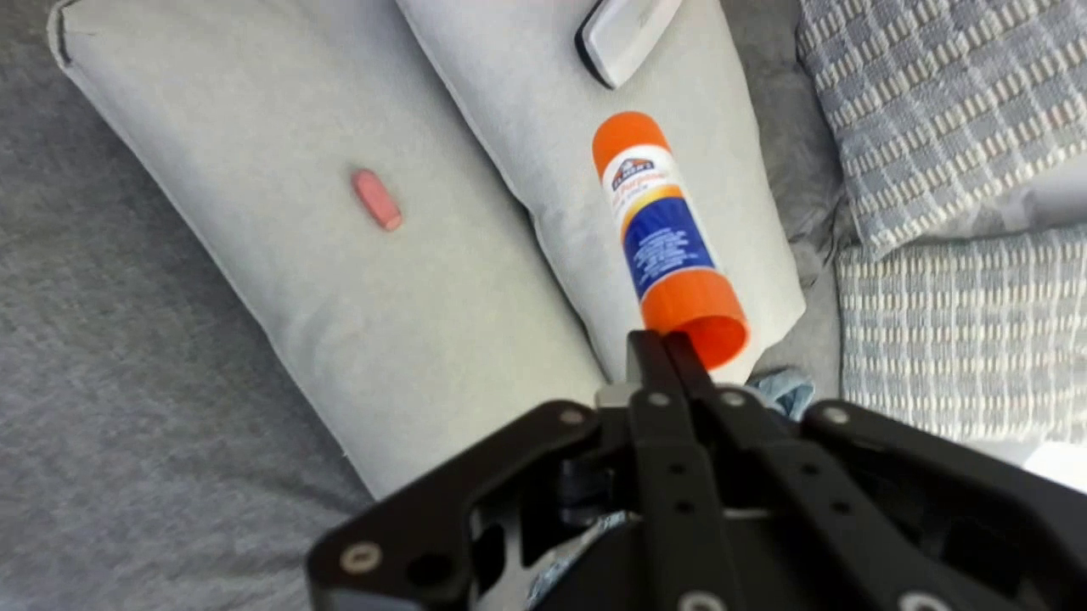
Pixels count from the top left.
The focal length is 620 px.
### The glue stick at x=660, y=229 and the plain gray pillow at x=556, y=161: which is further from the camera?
plain gray pillow

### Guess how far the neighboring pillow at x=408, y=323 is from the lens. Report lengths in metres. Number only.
0.622

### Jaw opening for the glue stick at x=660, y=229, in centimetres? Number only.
2.4

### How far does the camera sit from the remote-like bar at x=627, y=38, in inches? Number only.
21.1

